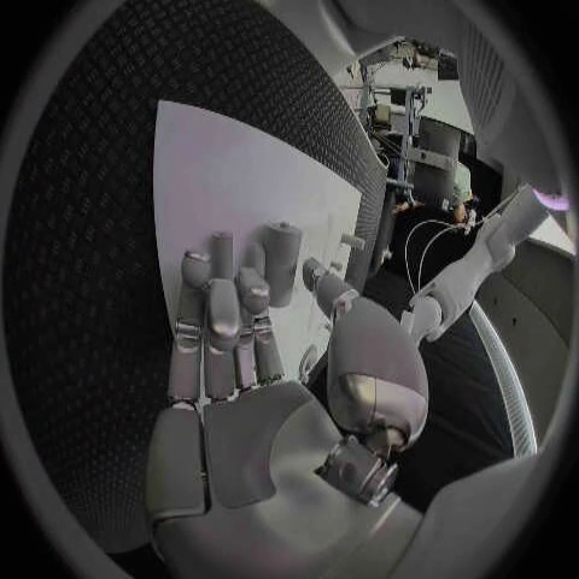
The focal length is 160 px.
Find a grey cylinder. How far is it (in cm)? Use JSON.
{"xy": [282, 241], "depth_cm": 12.6}
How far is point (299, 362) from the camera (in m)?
0.333
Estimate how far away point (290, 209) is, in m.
0.163
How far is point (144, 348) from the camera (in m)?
0.089
